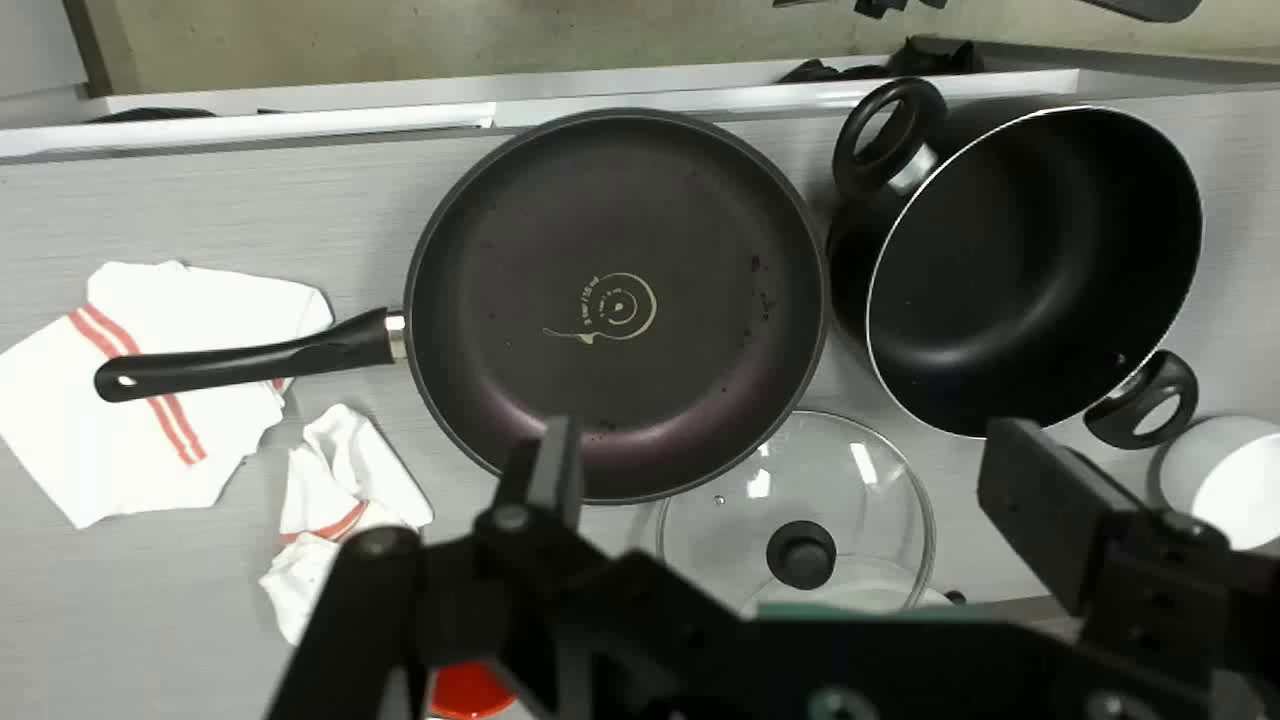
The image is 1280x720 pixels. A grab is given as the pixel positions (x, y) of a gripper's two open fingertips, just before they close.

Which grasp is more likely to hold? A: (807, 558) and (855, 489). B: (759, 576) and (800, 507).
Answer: B

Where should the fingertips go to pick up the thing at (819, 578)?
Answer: [[755, 564], [838, 525]]

